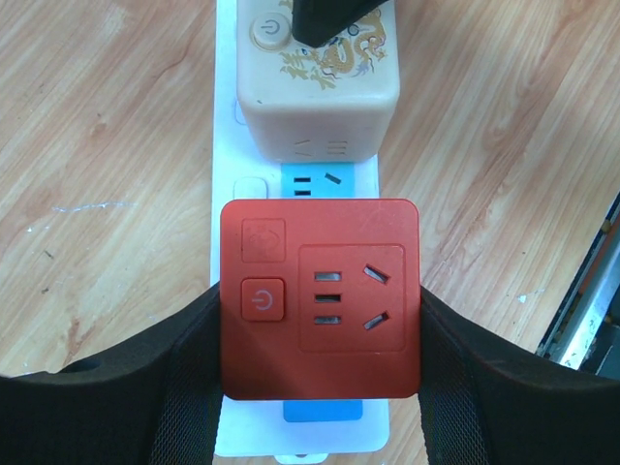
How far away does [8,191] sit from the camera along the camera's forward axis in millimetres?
227

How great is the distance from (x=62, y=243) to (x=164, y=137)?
77mm

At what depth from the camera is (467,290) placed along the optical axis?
0.216 metres

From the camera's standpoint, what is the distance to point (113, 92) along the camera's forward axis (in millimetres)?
236

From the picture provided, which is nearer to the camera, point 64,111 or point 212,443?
point 212,443

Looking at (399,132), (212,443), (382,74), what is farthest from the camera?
(399,132)

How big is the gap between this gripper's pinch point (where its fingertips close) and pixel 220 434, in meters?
0.081

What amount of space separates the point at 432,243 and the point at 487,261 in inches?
1.22

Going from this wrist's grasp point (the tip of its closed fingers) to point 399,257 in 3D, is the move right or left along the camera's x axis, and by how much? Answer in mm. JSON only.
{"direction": "right", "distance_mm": 21}

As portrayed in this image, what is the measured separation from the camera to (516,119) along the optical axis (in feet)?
0.761

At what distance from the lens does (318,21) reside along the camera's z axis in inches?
5.17

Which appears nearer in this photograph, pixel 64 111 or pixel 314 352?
pixel 314 352

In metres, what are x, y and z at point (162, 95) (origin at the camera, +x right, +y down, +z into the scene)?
(-0.082, -0.076, 0.236)

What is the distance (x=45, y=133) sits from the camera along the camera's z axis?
23.2 centimetres

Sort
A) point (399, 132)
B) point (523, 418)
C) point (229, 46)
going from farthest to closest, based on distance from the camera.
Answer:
point (399, 132), point (229, 46), point (523, 418)

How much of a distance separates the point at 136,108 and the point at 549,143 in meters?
0.232

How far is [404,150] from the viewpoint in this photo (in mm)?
229

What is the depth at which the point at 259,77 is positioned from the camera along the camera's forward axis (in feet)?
0.463

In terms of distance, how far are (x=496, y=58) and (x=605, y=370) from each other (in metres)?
0.181

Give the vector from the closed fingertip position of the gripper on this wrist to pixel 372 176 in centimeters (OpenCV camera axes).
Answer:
(2.3, -4.5, 3.9)

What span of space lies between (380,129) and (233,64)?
0.091m

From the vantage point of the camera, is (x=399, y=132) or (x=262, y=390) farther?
(x=399, y=132)

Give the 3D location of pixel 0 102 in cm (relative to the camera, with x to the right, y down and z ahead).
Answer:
(-17.1, -7.2, 23.6)

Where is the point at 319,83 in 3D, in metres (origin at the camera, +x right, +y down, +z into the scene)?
(0.003, -0.050, 0.140)

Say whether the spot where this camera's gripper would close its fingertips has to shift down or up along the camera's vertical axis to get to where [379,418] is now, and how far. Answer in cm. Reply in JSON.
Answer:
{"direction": "down", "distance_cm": 5.7}

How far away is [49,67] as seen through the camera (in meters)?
0.239

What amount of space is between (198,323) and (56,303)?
15.2 cm
